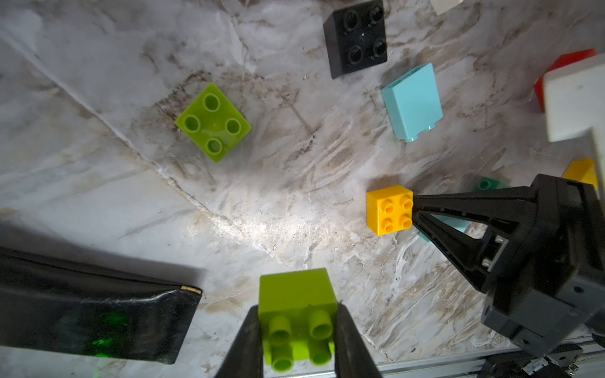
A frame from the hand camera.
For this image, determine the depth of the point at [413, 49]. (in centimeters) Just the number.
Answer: 15.5
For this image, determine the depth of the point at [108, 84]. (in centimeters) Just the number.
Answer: 12.6
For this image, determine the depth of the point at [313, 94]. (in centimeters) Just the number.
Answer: 15.1
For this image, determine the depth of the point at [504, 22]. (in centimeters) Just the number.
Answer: 16.2
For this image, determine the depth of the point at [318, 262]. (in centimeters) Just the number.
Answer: 19.8
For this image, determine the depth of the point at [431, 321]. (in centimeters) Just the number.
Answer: 26.1
